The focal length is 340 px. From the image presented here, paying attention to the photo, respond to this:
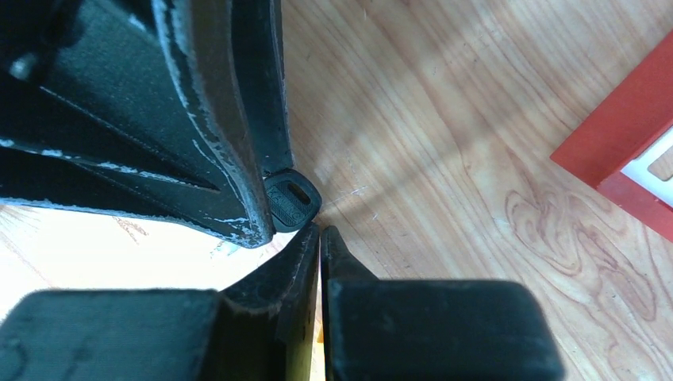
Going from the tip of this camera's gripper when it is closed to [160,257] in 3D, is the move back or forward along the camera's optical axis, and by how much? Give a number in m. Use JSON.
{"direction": "forward", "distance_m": 0.025}

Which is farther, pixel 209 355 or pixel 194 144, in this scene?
pixel 194 144

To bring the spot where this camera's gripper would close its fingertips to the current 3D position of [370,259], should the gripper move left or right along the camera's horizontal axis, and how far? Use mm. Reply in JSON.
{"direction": "right", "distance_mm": 23}

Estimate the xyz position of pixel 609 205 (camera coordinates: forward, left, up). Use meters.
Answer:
(0.127, -0.104, -0.007)

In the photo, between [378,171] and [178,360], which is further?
[378,171]

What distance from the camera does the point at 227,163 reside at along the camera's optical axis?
76 mm

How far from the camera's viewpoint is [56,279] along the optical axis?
195 millimetres

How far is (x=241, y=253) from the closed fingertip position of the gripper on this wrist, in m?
0.044

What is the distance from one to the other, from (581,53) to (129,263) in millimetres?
219

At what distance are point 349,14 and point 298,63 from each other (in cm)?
2.5

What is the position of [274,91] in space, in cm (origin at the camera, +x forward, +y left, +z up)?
(11.0, 1.9, 3.1)

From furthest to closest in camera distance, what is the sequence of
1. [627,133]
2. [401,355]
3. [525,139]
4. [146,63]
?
1. [525,139]
2. [627,133]
3. [146,63]
4. [401,355]

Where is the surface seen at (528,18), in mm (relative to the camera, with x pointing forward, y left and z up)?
(110, -64, 55)

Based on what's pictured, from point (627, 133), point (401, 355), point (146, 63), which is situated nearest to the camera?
point (401, 355)

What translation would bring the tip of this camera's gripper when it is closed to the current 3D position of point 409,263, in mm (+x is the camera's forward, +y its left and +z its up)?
(1, -40, -15)

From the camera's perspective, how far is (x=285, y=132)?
0.124m

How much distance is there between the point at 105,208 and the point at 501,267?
5.72 inches

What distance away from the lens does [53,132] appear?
0.067 meters

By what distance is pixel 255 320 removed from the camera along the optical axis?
4.5cm

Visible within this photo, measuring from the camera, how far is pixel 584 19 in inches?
4.23

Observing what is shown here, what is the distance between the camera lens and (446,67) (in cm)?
12.0

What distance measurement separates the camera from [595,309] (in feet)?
0.470

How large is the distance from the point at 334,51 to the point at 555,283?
131 mm

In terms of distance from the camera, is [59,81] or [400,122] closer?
[59,81]

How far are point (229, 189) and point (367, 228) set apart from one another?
7.2 cm

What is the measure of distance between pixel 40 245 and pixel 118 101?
17.4 cm

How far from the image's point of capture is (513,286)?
0.036 m
